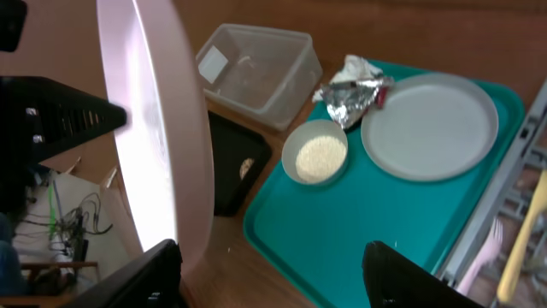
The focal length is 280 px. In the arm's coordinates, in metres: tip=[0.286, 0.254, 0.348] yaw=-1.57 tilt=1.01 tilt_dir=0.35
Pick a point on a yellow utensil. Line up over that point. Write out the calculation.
Yellow utensil: at (538, 205)
Going straight down, the gripper lands at: (397, 290)
Gap right in the image ≈ 0.167 m
Gap up in the image ≈ 0.083 m
Image right, in the arm's axes = (cos(yaw), sin(yaw)) = (cos(-1.57), sin(-1.57)) = (0.001, -1.000)
Image up, in the arm's axes = (-sin(yaw), cos(yaw)) = (1.000, 0.001)
Move = gap right × image right + gap up × image up = 0.167 × (0.001, -1.000) + 0.083 × (1.000, 0.001) = (0.083, -0.167) m
New position = tip + move = (0.286, 0.254) + (0.083, -0.167) = (0.369, 0.087) m
Distance to move = √(0.083² + (-0.167)²) = 0.186 m
Lined up before moving (within 0.02 m)? 0.186 ≥ 0.02, so no
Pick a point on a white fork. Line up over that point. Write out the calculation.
White fork: at (491, 248)
Going straight down, the gripper lands at: (397, 290)
Gap right in the image ≈ 0.112 m
Gap up in the image ≈ 0.041 m
Image right, in the arm's axes = (cos(yaw), sin(yaw)) = (cos(-1.57), sin(-1.57)) = (0.001, -1.000)
Image up, in the arm's axes = (-sin(yaw), cos(yaw)) = (1.000, 0.001)
Move = gap right × image right + gap up × image up = 0.112 × (0.001, -1.000) + 0.041 × (1.000, 0.001) = (0.041, -0.112) m
New position = tip + move = (0.286, 0.254) + (0.041, -0.112) = (0.327, 0.142) m
Distance to move = √(0.041² + (-0.112)²) = 0.119 m
Lined up before moving (within 0.02 m)? 0.119 ≥ 0.02, so no
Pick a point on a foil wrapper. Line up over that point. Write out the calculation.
Foil wrapper: at (350, 97)
Going straight down, the gripper lands at: (397, 290)
Gap right in the image ≈ -0.015 m
Gap up in the image ≈ 0.306 m
Image right, in the arm's axes = (cos(yaw), sin(yaw)) = (cos(-1.57), sin(-1.57)) = (0.001, -1.000)
Image up, in the arm's axes = (-sin(yaw), cos(yaw)) = (1.000, 0.001)
Move = gap right × image right + gap up × image up = -0.015 × (0.001, -1.000) + 0.306 × (1.000, 0.001) = (0.306, 0.015) m
New position = tip + move = (0.286, 0.254) + (0.306, 0.015) = (0.592, 0.269) m
Distance to move = √(0.306² + 0.015²) = 0.306 m
Lined up before moving (within 0.02 m)? 0.306 ≥ 0.02, so no
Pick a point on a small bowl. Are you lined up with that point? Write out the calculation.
Small bowl: at (320, 127)
Going straight down, the gripper lands at: (397, 290)
Gap right in the image ≈ -0.078 m
Gap up in the image ≈ 0.266 m
Image right, in the arm's axes = (cos(yaw), sin(yaw)) = (cos(-1.57), sin(-1.57)) = (0.001, -1.000)
Image up, in the arm's axes = (-sin(yaw), cos(yaw)) = (1.000, 0.001)
Move = gap right × image right + gap up × image up = -0.078 × (0.001, -1.000) + 0.266 × (1.000, 0.001) = (0.266, 0.078) m
New position = tip + move = (0.286, 0.254) + (0.266, 0.078) = (0.552, 0.332) m
Distance to move = √(0.266² + 0.078²) = 0.277 m
Lined up (within 0.02 m)? 0.277 ≥ 0.02, so no
